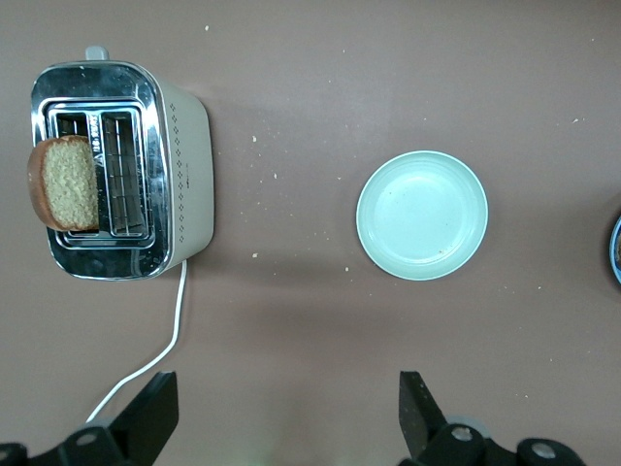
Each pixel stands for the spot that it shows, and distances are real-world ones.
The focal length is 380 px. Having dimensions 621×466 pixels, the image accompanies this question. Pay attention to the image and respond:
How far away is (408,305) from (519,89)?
1.206ft

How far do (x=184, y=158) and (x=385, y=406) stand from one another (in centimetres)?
51.5

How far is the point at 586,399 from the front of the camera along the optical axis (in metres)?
0.626

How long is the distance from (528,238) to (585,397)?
295 mm

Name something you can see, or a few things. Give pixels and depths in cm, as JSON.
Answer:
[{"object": "toaster", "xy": [183, 176], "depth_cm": 46.2}]

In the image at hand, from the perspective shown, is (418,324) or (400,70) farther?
(418,324)

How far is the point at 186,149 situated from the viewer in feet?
1.560

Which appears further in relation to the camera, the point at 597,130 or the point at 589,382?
the point at 589,382

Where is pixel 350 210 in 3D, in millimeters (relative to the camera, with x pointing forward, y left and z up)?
(594, -59, 43)

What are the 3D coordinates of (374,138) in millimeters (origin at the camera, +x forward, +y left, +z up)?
(574, -92, 151)

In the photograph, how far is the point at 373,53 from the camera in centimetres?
55.4

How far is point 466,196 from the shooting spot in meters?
0.571

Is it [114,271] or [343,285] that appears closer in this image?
[114,271]

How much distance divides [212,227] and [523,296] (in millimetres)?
508

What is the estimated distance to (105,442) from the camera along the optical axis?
10.2 cm

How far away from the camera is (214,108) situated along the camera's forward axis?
0.578 meters

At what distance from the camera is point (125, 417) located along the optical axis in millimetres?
116

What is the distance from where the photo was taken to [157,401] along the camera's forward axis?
13.1cm
